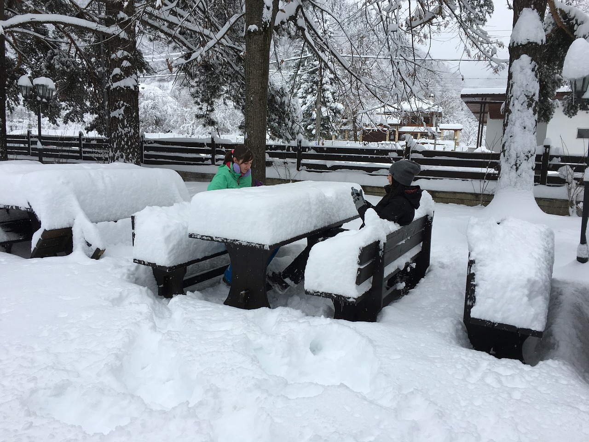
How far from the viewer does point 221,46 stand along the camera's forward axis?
28.5ft

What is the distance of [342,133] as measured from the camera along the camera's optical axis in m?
15.2

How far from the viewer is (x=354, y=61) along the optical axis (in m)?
9.40

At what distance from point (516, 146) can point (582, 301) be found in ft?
14.7

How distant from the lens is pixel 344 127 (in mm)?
15219

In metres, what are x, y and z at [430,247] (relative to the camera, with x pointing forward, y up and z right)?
(4.47, -0.30, 1.51)

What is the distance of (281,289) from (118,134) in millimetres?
5672

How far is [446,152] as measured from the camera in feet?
34.6

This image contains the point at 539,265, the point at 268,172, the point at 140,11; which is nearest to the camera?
the point at 539,265

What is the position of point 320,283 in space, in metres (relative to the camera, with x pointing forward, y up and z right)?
(2.83, -0.44, 0.18)

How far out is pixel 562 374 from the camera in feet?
7.75

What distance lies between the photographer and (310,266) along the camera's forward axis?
2861mm

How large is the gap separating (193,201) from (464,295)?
254cm

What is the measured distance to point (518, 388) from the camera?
7.14 ft

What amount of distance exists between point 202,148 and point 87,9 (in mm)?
5873

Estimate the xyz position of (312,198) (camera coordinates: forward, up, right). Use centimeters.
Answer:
(358, 20, 16)

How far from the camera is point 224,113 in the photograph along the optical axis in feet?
143

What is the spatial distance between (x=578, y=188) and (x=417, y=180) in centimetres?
365

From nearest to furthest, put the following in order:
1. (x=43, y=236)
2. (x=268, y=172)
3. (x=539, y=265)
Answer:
(x=539, y=265) < (x=43, y=236) < (x=268, y=172)

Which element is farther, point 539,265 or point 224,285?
point 224,285

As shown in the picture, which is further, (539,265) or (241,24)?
(241,24)

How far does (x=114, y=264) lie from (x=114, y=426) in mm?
2346

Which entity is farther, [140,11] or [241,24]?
[241,24]
